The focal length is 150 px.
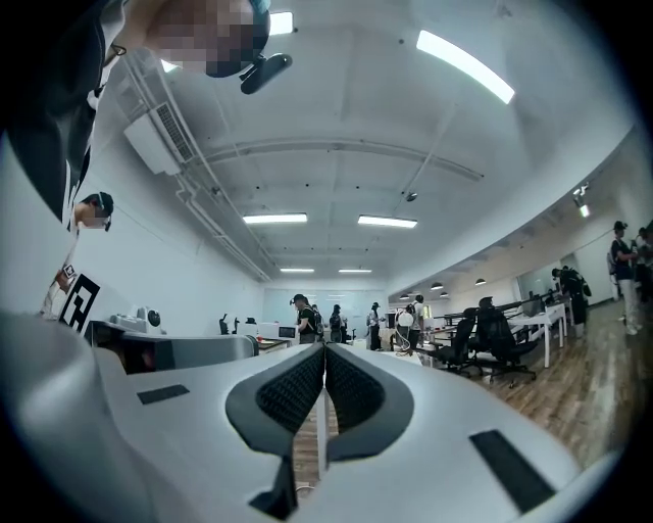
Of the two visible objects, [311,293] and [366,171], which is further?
[311,293]

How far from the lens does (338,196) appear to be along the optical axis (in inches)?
125.09

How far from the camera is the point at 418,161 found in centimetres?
200.6

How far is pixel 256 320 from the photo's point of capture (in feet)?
17.189

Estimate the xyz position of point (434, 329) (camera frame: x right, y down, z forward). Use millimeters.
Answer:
(2069, 1259, 2492)

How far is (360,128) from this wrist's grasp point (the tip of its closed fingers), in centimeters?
243.8

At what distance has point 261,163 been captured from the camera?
229.7cm

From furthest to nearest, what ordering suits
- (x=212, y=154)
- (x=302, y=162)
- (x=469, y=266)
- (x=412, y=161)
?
(x=469, y=266) → (x=302, y=162) → (x=412, y=161) → (x=212, y=154)

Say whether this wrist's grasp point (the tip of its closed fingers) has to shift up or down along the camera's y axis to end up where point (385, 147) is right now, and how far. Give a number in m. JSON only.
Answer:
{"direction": "up", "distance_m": 1.736}

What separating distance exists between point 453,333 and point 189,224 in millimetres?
6173

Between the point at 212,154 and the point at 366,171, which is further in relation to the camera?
the point at 366,171

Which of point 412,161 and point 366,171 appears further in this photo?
point 366,171

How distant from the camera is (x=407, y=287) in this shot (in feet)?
16.299

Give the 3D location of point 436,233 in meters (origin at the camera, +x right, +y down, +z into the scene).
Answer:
(2.852, -0.824, 3.489)

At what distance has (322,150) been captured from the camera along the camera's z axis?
76.61 inches

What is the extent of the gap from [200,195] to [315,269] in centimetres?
455.3

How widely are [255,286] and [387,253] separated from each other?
5272mm

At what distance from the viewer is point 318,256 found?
5.858 m

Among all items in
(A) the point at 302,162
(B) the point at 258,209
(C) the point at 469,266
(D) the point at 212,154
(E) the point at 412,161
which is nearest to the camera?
(D) the point at 212,154

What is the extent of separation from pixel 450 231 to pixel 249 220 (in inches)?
171.69

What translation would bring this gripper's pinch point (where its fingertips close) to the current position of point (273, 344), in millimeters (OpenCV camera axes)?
(-678, 966, 1651)

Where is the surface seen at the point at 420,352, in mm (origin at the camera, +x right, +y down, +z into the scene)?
(2503, 2373, 3402)

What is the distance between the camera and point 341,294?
587.2cm

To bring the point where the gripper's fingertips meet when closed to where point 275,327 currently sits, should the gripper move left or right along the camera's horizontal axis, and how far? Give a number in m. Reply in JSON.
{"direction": "left", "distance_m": 0.790}

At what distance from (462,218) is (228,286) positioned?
19.782ft

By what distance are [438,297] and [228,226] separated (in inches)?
321.89

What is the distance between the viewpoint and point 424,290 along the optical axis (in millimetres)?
6068
